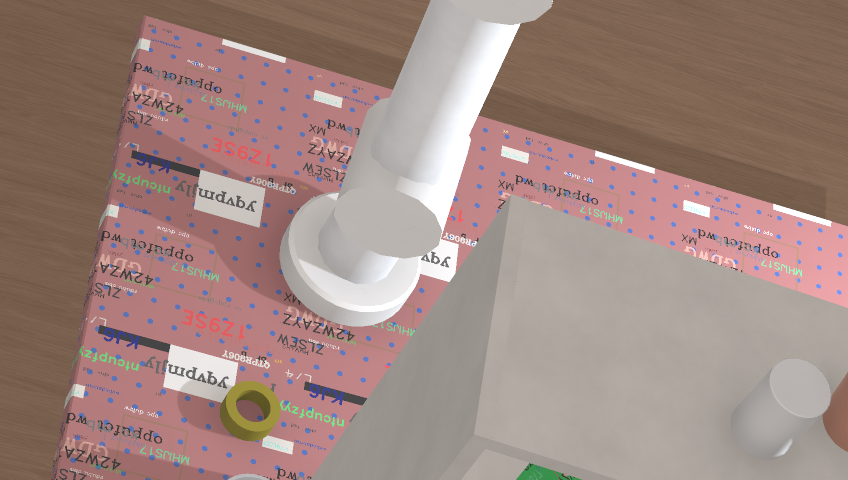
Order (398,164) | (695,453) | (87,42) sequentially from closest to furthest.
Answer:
(695,453), (398,164), (87,42)

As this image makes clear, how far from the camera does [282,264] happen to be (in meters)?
2.812

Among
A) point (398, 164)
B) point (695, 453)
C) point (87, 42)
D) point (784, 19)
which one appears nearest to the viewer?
point (695, 453)

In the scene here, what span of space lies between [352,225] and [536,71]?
154.4 centimetres

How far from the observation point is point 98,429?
104.96 inches

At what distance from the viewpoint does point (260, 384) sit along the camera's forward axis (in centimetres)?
272.4

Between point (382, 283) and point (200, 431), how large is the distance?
0.755ft

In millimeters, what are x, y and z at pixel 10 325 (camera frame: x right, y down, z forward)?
(-500, 103, 3719)

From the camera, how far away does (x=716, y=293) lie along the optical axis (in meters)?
2.324

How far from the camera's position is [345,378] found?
2.782m

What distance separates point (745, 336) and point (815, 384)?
4.07 inches

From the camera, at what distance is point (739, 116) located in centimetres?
430.0

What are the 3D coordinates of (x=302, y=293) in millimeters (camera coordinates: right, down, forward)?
(-110, 49, 2794)

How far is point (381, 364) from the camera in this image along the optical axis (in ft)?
9.197

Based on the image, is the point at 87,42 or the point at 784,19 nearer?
the point at 87,42

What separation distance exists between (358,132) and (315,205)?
0.132 metres

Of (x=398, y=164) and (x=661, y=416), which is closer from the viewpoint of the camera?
(x=661, y=416)

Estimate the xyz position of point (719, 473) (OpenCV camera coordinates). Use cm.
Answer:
(21.5, 17.0, 223.9)

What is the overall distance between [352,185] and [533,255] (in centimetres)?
41.2

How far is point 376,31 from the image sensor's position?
13.623 feet

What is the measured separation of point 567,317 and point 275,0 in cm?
191.8

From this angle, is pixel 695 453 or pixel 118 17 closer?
pixel 695 453

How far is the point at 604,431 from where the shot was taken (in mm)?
2222
